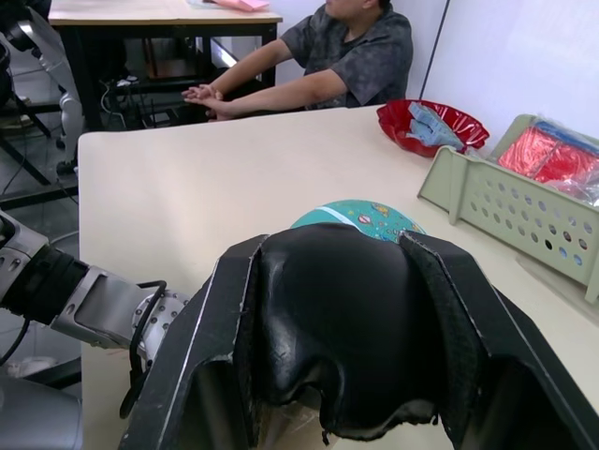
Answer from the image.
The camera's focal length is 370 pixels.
I need to know if the black handle at pixel x=346, y=318 is closer than 0.03 metres to the camera. No.
Say the depth of the point at x=456, y=323. ~0.063 metres.
I need to know which is nearer the camera, the point at x=556, y=202 or the point at x=262, y=403. The point at x=262, y=403.
Now determine: the point at x=484, y=130 or the point at x=357, y=51, which is farther from the camera? The point at x=357, y=51.
What's the distance to the point at x=481, y=132 from the camera position? ~0.787 metres.
If I'm looking through this camera, how far away is the point at x=513, y=157? ~0.665 metres.
In the actual world, the black handle at pixel x=346, y=318 is how far from the point at x=484, y=130? ~0.842 metres.
